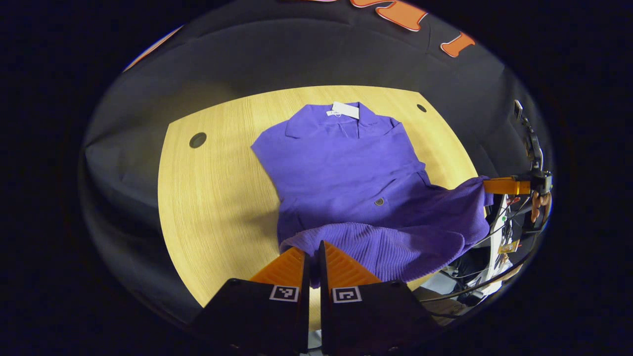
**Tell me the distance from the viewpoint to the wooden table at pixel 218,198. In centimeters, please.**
Depth: 32.7 centimeters.

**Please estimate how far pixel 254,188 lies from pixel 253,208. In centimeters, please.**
Straight line: 5.4 centimeters.

